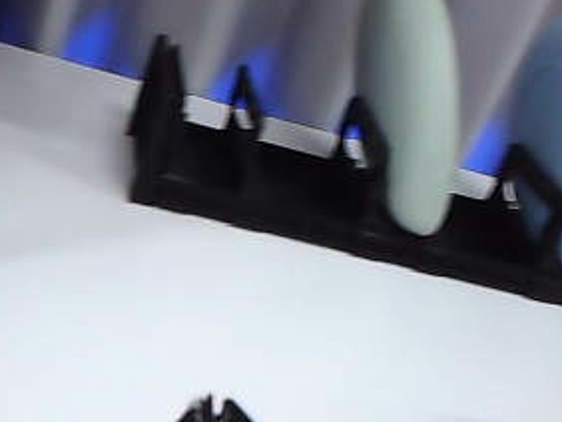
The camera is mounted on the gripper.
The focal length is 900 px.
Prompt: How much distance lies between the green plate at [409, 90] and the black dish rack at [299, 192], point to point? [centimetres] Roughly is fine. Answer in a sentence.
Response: The estimated distance from the black dish rack at [299, 192] to the green plate at [409, 90] is 12 cm.

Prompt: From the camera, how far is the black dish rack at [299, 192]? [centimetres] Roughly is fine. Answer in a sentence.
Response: Relative to the camera, the black dish rack at [299, 192] sits at a depth of 65 cm.

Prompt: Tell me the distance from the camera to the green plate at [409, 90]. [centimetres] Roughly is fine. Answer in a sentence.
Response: In camera coordinates, the green plate at [409, 90] has a depth of 57 cm.

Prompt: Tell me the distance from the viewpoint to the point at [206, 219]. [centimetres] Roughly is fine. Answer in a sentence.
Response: The distance between the lens and the point at [206, 219] is 61 cm.

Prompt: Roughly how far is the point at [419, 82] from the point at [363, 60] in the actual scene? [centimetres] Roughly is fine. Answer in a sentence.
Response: From the point at [419, 82] to the point at [363, 60] it is 10 cm.

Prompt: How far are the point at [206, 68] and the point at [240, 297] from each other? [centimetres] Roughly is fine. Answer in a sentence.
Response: The point at [206, 68] and the point at [240, 297] sit about 31 cm from each other.

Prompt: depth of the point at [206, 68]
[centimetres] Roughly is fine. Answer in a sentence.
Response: The z-distance from the camera to the point at [206, 68] is 79 cm.

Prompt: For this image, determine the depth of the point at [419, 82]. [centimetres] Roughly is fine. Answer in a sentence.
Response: The point at [419, 82] lies at roughly 57 cm from the camera.

